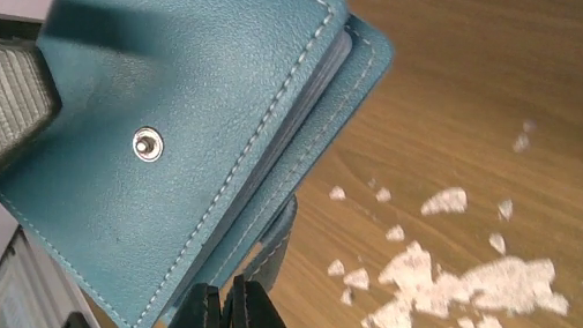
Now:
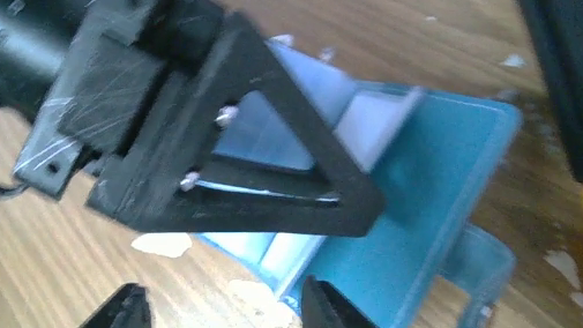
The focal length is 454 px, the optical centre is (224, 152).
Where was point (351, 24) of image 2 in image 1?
[526, 179]
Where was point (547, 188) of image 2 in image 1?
out of view
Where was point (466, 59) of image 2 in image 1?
out of view
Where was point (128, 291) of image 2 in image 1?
on the gripper
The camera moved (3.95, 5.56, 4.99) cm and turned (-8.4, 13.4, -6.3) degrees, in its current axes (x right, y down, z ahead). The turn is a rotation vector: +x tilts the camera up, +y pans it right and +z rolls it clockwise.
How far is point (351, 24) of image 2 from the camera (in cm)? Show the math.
Match in image 1: (526, 179)
Lens distortion: small
Corrected for the turn = (526, 179) rotated by (8.4, -13.4, 6.3) degrees = (390, 137)
Disparity in y = 137 - 24 = 113 px
Pixels from centre = 137 - 152 = -15 px
Depth = (focal length × move down - pixels from centre × move ahead) / disparity = (454 × 5.56 - (-15) × 4.99) / 113 = (2524.24 - (-74.85)) / 113 = 2599.09 / 113 = 23.0 cm
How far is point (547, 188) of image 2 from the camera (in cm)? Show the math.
Match in image 1: out of view, so can't triangulate
Depth by eye ≈ 17.2 cm
